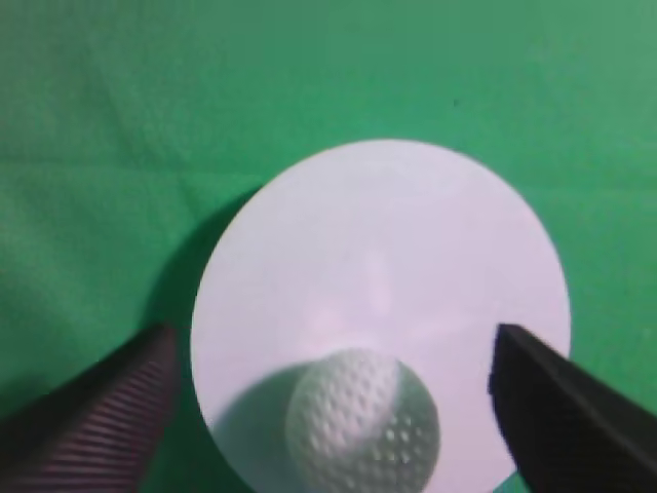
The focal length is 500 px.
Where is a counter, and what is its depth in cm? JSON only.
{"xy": [92, 154], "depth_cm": 17.7}
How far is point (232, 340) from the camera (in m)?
0.16
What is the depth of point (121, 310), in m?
0.17
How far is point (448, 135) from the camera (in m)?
0.17
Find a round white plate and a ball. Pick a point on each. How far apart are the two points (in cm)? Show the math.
Round white plate: at (390, 258), depth ≈ 16.8 cm
Ball: at (362, 423), depth ≈ 12.4 cm
Gap in the image plane ≈ 4.0 cm
Depth gap = 16.8 - 12.4 = 4.4 cm
Distance = sqrt(gap in the image plane^2 + depth gap^2) = sqrt(4.0^2 + 4.4^2) = 5.9 cm
